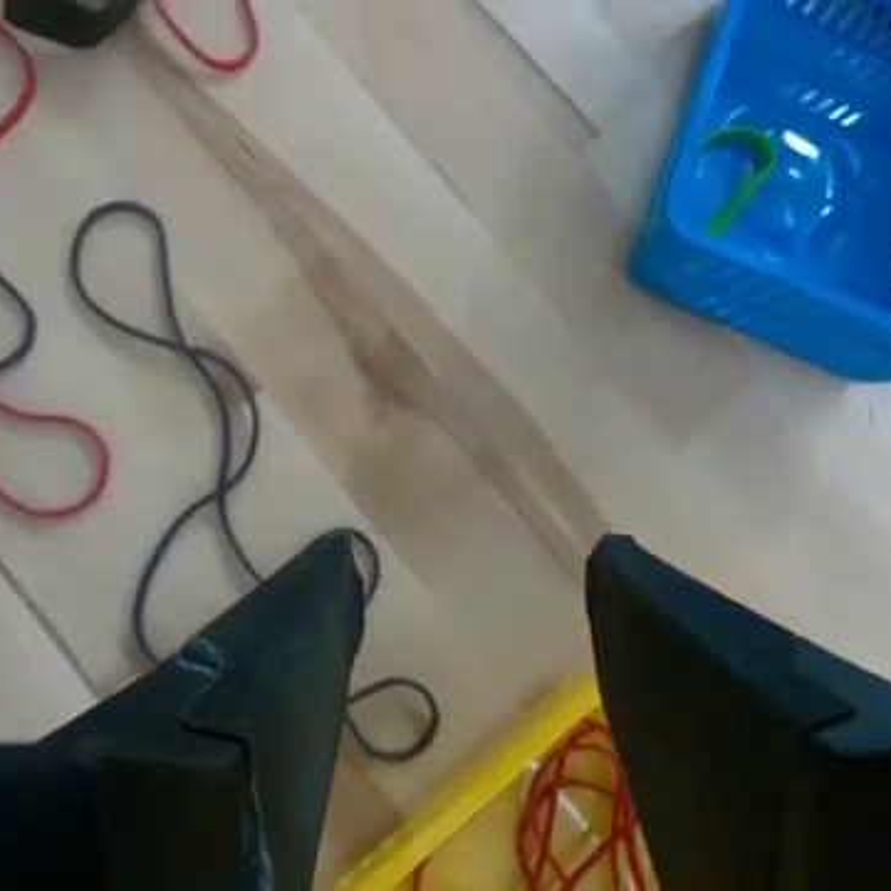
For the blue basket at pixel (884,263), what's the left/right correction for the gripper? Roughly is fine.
153 mm right

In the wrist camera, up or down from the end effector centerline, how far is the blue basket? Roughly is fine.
15 mm up

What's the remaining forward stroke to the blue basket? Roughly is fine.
about 185 mm

